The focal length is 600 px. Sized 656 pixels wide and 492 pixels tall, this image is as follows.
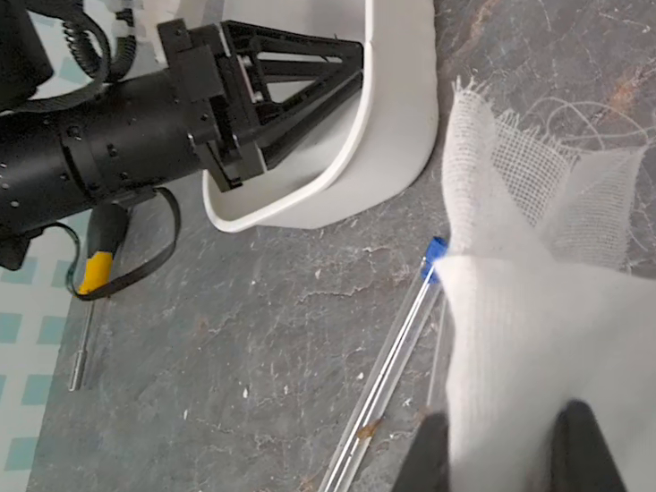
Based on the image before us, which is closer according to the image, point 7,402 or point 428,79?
point 428,79

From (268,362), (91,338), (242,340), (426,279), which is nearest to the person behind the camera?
(426,279)

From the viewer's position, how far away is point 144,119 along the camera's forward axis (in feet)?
1.13

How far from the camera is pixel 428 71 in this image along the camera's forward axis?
0.34 meters

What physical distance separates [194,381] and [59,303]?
40.5cm

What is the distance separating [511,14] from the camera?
1.022 feet

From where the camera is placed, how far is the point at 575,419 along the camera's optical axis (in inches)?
3.46

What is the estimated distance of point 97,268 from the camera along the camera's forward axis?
0.69m

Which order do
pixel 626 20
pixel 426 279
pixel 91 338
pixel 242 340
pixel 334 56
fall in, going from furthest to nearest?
pixel 91 338 > pixel 242 340 > pixel 334 56 > pixel 426 279 > pixel 626 20

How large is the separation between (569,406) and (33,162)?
1.034 feet

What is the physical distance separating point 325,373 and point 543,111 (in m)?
0.20

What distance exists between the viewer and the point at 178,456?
515 mm

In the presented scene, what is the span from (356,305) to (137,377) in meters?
0.29

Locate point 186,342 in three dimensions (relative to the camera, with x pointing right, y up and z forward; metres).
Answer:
(-0.101, -0.064, 0.544)

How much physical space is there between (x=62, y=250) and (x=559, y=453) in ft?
2.81

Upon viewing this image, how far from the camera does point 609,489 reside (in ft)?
0.25

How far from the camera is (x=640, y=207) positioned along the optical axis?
0.771 feet

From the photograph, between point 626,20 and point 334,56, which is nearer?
point 626,20

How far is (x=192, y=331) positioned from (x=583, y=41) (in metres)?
0.38

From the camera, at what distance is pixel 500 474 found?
7.9 cm

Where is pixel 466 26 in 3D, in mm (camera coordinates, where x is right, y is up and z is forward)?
(81, 122, 341)

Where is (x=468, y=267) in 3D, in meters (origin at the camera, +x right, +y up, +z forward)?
(0.020, -0.003, 0.085)
